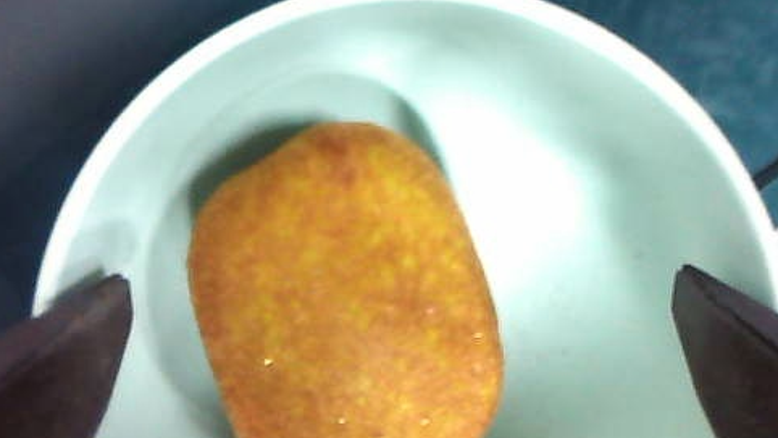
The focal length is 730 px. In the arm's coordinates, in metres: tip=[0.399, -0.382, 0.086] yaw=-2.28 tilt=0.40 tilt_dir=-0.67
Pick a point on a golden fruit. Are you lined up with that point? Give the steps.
Golden fruit: pixel (347, 312)
Spot straight below the gripper: (412, 280)
Error right in the picture ~ -0.011 m
Error up in the picture ~ -0.004 m
Picture right, in the arm's axes = (cos(yaw), sin(yaw)) = (cos(-2.28), sin(-2.28)) = (-0.651, -0.759)
Picture up, in the arm's axes = (-sin(yaw), cos(yaw)) = (0.759, -0.651)
Move = error right * picture right + error up * picture up = -0.011 * (-0.651, -0.759) + (-0.004) * (0.759, -0.651) = (0.004, 0.011) m
New position = tip + move = (0.399, -0.382) + (0.004, 0.011) = (0.403, -0.371) m
Length of the move = sqrt(0.004**2 + 0.011**2) = 0.012 m
Lined up (within 0.02 m)? 0.012 < 0.02, so yes
